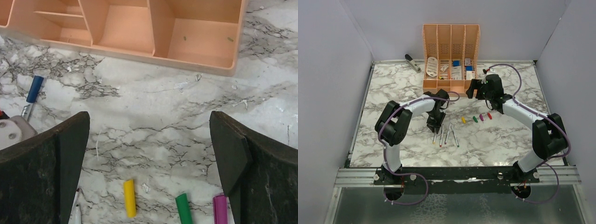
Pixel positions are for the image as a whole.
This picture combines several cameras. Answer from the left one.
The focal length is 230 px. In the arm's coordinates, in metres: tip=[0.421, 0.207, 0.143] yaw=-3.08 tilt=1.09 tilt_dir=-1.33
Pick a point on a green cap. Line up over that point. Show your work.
Green cap: pixel (183, 208)
Going straight down, the gripper lands at: (188, 121)
Offset right in the picture ~ -0.007 m
Offset up in the picture ~ -0.094 m
Picture right, in the arm's axes = (cos(yaw), sin(yaw)) = (cos(-3.08), sin(-3.08)) = (-0.998, -0.062)
Picture up, in the arm's axes = (-sin(yaw), cos(yaw)) = (0.062, -0.998)
Move = offset right * picture right + offset up * picture up = -0.007 * (-0.998, -0.062) + (-0.094) * (0.062, -0.998) = (0.001, 0.094) m
New position = tip + move = (0.421, 0.207) + (0.001, 0.094) = (0.422, 0.301) m
Distance to move = sqrt(0.001**2 + 0.094**2) = 0.094 m
Already lined up (within 0.02 m)? 0.094 >= 0.02, so no
